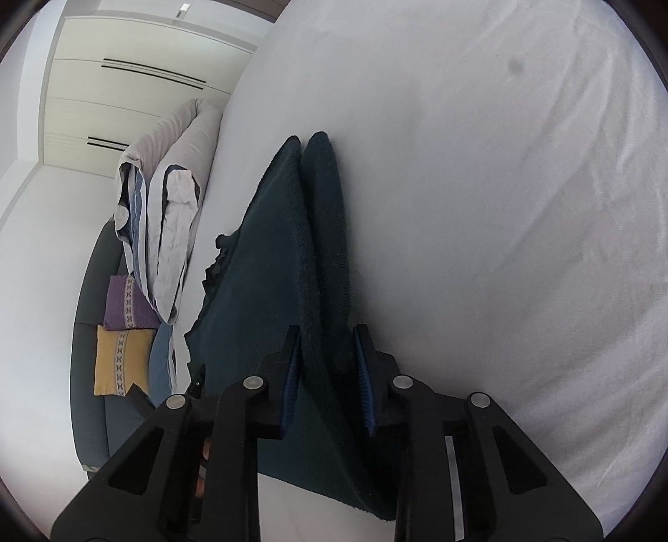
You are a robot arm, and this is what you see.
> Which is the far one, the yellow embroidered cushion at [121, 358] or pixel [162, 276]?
The more distant is the yellow embroidered cushion at [121, 358].
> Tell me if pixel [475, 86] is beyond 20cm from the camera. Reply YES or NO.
NO
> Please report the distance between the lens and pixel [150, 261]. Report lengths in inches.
27.3in.
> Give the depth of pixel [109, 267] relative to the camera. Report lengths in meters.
That's 1.284m.
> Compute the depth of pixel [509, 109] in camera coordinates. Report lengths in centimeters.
Looks like 6.8cm.
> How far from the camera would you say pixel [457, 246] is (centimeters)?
Its depth is about 8.9cm.
